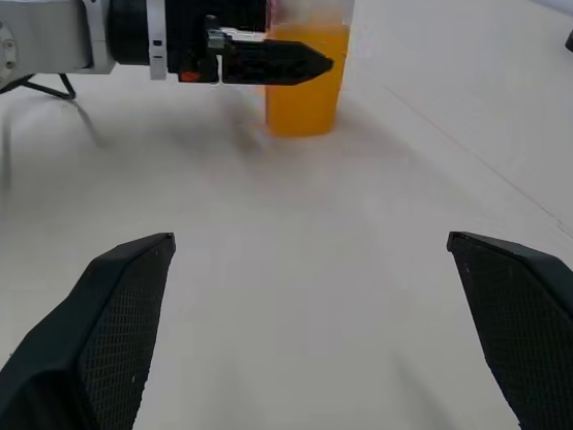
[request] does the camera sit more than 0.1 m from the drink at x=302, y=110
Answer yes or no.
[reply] Yes
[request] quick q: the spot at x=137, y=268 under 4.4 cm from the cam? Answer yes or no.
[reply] No
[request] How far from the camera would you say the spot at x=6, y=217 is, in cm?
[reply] The spot at x=6, y=217 is at a depth of 25.6 cm.
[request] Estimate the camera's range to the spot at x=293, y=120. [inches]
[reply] Relative to the camera, the spot at x=293, y=120 sits at a depth of 12.6 in.
